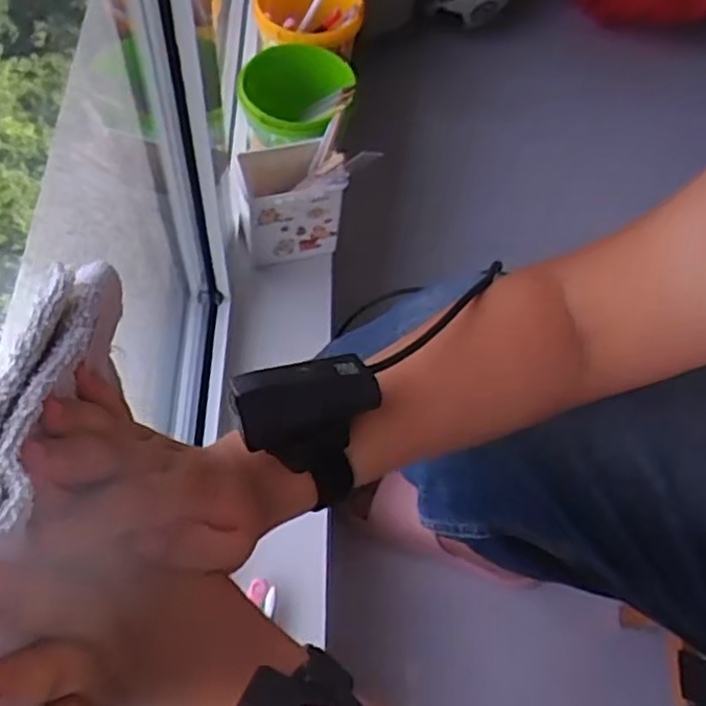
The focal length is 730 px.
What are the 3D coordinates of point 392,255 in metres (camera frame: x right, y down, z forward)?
(0.085, -0.214, 1.592)

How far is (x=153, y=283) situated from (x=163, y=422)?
15.3cm

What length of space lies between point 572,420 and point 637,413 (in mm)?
38

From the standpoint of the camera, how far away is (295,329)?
37.12 inches

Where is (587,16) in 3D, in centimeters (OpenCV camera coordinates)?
(44.5, -64.0, 138.8)

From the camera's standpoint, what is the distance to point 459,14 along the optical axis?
130.2cm

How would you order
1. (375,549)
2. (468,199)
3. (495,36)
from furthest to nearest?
(468,199) → (495,36) → (375,549)

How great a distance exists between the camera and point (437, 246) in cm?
160.9

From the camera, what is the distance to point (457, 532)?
532 mm

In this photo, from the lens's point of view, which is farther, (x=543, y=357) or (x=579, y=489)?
(x=579, y=489)

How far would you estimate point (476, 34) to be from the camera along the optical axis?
1.34 metres

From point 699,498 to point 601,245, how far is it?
0.18 meters

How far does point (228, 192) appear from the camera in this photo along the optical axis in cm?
79.7

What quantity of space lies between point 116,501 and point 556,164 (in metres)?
1.48

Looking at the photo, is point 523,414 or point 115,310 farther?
point 523,414

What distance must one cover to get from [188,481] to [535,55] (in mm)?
1349

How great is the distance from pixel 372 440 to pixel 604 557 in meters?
0.22

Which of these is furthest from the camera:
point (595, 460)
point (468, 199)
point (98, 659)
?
point (468, 199)

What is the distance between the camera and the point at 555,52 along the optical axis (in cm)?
141.9

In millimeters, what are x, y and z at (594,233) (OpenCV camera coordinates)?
(544, -270, 1654)

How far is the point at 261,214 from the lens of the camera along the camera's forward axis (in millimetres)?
765

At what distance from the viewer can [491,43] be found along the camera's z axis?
1.37 metres
